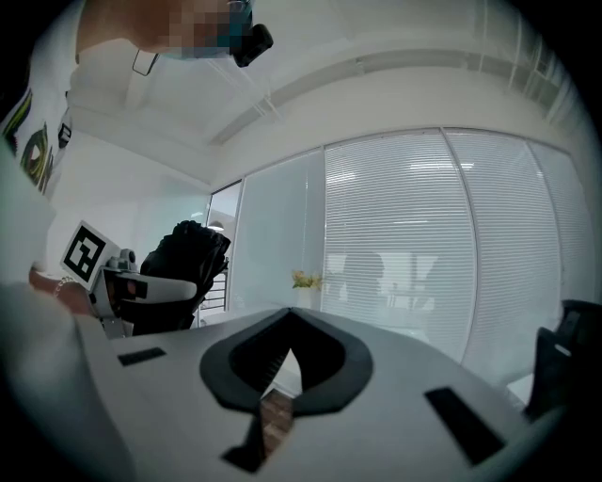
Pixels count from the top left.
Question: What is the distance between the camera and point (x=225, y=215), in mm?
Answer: 1800mm

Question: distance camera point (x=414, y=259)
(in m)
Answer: 0.780m

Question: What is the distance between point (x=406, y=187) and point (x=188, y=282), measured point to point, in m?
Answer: 1.231m

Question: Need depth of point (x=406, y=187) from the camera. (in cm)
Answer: 86.4cm

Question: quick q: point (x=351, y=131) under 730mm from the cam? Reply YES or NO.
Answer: NO

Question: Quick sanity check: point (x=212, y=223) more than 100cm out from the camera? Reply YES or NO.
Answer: YES

